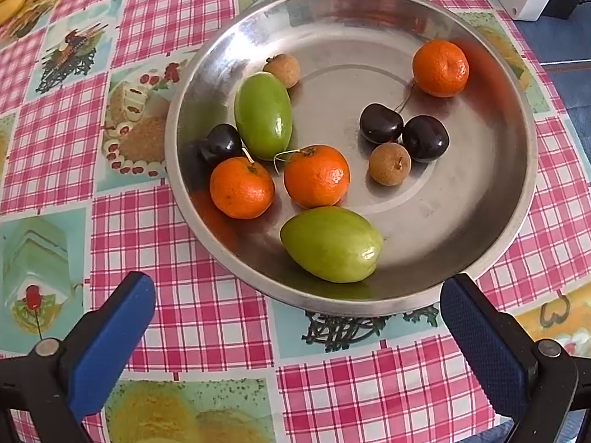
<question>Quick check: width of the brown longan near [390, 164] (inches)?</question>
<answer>Around 1.0 inches across.</answer>
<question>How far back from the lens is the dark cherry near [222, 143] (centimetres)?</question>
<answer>I'd say 20.6 centimetres.</answer>
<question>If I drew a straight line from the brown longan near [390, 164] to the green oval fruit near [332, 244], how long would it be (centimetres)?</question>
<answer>I get 6.0 centimetres.</answer>
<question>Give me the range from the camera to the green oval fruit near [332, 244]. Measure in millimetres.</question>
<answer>Maybe 166 millimetres.</answer>
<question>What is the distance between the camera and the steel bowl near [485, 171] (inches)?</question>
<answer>7.9 inches or so.</answer>
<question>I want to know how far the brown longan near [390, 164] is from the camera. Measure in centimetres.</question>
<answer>It's 19.2 centimetres away.</answer>
